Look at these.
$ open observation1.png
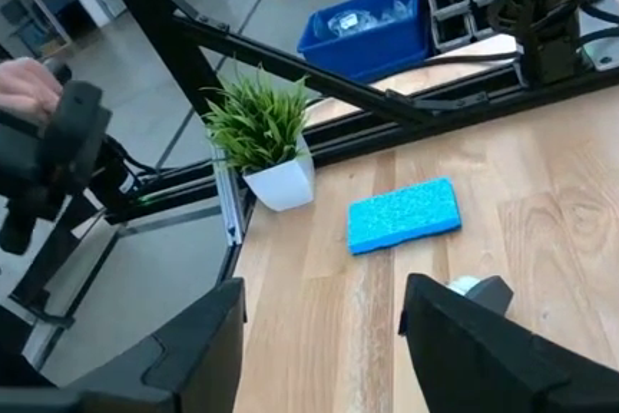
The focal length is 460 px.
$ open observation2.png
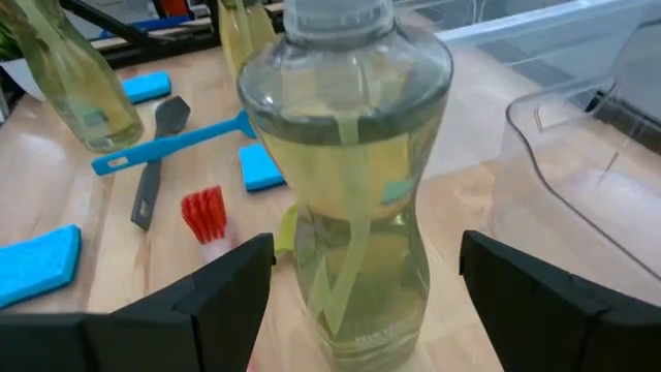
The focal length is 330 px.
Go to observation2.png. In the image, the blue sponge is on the left.
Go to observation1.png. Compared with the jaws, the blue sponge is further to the right in the image.
